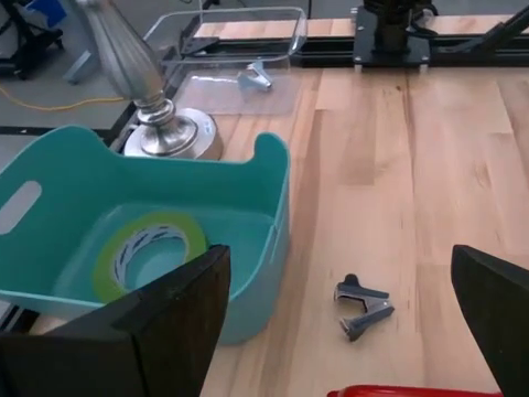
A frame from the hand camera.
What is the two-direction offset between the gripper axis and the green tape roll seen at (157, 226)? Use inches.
7.3 to the left, 4.2 down
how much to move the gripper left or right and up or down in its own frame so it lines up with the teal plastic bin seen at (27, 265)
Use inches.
11.5 to the left, 4.8 down
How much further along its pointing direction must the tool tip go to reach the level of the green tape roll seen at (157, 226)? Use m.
0.270
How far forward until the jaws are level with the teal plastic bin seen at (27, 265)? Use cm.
20.8
